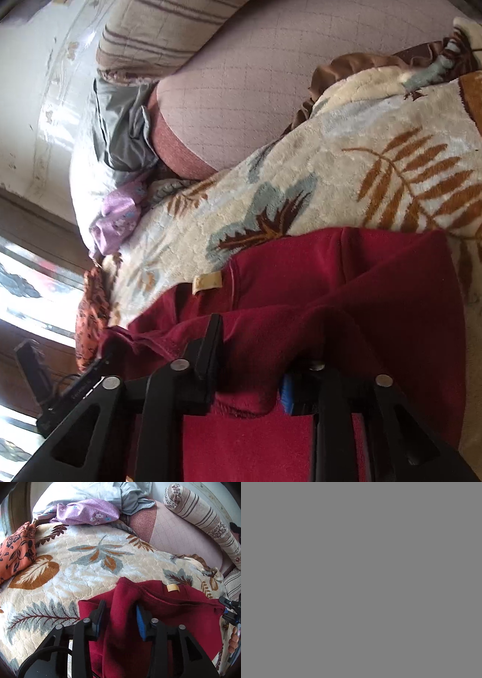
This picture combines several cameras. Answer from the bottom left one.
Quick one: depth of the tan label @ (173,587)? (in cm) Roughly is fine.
Roughly 21cm
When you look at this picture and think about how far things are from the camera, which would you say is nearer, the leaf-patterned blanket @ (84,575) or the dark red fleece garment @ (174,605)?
The dark red fleece garment
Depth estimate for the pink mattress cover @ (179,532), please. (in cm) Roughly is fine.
Roughly 32cm
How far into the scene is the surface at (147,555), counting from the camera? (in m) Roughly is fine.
Roughly 0.29m
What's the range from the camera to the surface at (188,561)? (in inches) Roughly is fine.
Roughly 14in
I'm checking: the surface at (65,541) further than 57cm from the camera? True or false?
False
